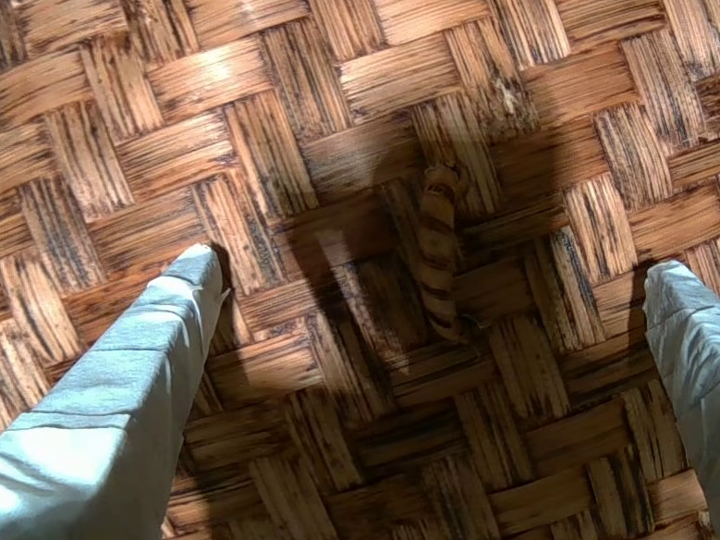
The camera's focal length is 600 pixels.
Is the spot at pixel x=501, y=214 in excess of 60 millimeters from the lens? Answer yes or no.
yes
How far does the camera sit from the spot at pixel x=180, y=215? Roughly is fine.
Maybe 14 centimeters.
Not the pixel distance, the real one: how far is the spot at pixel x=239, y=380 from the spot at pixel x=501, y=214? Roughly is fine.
roughly 7 centimeters
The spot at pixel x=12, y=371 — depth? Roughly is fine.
Its depth is about 15 centimeters.
